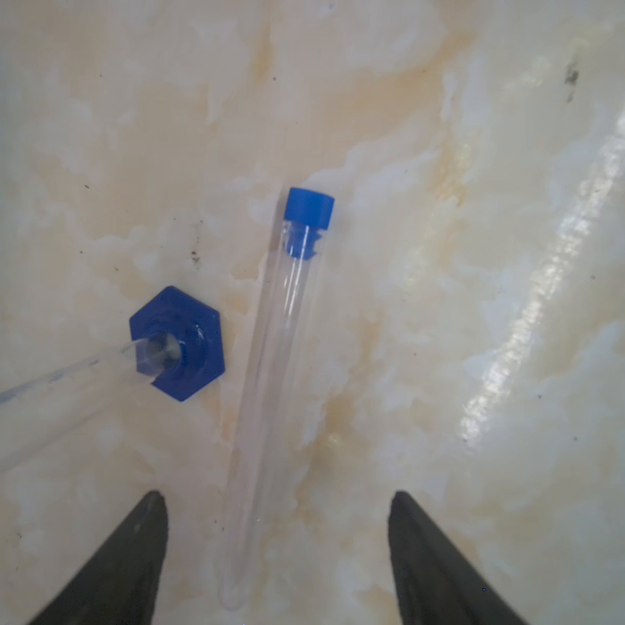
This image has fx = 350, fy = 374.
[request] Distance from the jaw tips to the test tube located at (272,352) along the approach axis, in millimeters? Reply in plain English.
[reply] The gripper's remaining advance to be level with the test tube located at (272,352) is 53 millimeters.
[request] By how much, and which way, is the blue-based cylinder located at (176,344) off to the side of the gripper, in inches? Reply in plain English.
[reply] The left-right offset of the blue-based cylinder located at (176,344) with respect to the end effector is 1.4 inches left.
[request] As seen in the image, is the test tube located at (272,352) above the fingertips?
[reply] Yes.
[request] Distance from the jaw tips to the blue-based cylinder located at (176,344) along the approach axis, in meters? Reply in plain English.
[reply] In the gripper's forward direction, the gap from the tips to the blue-based cylinder located at (176,344) measures 0.053 meters.
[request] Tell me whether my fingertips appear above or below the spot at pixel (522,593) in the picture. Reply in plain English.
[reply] The fingertips appear above the spot at pixel (522,593) in the picture.
